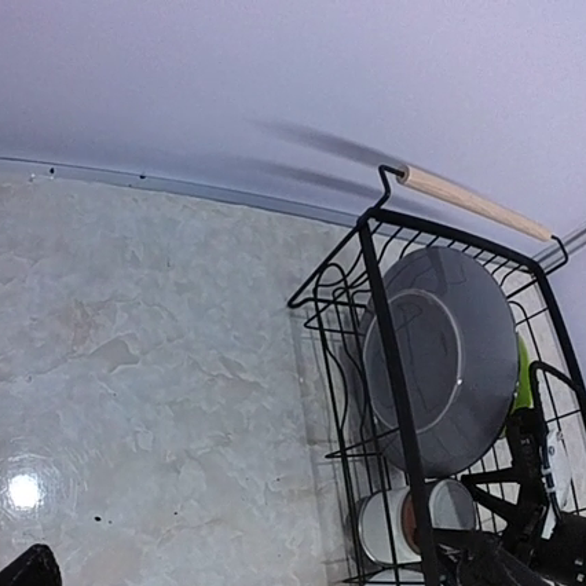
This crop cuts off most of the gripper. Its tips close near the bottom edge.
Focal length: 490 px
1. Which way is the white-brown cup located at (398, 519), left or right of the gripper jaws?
The answer is right.
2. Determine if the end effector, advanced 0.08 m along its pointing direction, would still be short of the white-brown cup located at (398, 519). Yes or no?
yes
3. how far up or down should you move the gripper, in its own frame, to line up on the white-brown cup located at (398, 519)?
Shift 0.221 m down.
